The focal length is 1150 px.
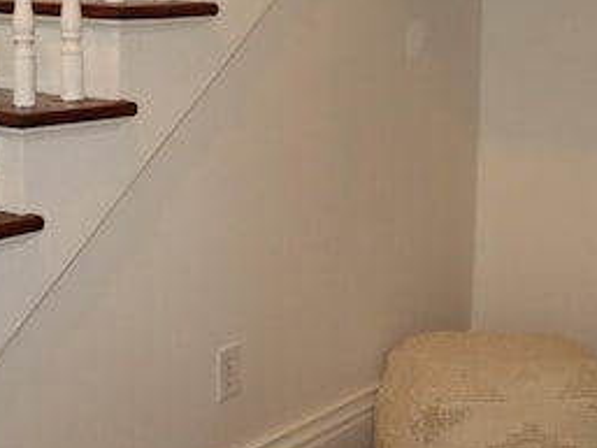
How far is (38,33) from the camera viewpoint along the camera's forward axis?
2303mm

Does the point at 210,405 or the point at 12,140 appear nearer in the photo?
the point at 12,140

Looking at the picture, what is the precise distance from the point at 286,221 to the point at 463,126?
87 centimetres

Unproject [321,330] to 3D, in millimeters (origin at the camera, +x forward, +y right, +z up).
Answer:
(2966, 60, -271)

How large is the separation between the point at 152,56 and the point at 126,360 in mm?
635

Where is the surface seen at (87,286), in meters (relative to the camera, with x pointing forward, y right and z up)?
(2.28, -0.42, -0.12)

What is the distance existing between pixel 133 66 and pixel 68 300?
474 mm

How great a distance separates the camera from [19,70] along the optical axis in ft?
6.75

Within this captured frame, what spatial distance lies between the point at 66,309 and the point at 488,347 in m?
1.21

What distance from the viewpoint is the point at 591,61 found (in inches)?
129

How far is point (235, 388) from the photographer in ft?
8.92

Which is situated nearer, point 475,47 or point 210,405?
point 210,405

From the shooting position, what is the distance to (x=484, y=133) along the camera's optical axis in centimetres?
349

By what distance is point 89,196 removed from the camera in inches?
86.3

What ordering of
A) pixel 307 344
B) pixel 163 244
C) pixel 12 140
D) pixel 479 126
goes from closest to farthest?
pixel 12 140, pixel 163 244, pixel 307 344, pixel 479 126

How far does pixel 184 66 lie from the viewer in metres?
2.34

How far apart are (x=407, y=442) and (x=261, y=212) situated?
66cm

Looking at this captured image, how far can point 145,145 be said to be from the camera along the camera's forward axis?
2.29 meters

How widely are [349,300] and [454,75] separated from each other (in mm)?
765

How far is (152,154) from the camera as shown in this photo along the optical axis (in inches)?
91.1

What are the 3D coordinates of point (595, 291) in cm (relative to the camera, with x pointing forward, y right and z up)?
(338, 87, -19)

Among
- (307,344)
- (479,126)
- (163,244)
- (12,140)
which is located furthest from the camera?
(479,126)

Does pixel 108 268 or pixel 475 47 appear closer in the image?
pixel 108 268
